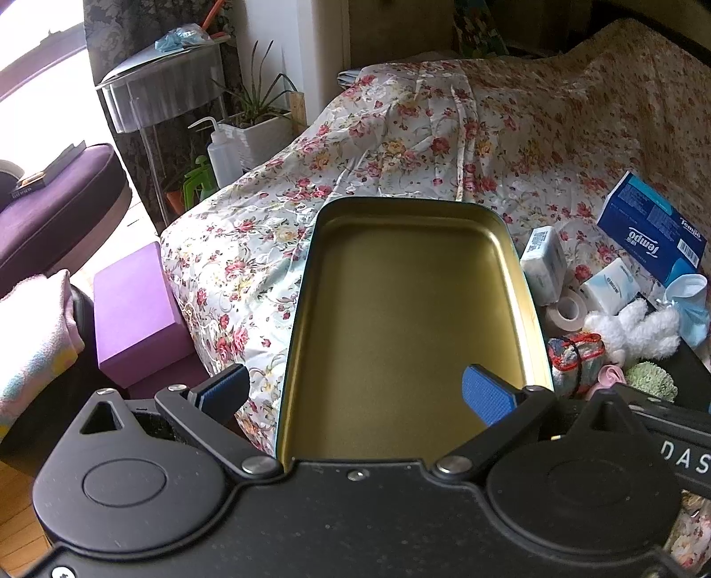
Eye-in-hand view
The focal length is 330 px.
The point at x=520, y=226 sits 14.4 inches from the camera.
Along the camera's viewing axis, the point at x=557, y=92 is 19.9 inches out.
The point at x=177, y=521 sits 1.5 inches from the camera.
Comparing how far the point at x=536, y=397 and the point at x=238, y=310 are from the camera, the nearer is the point at x=536, y=397.
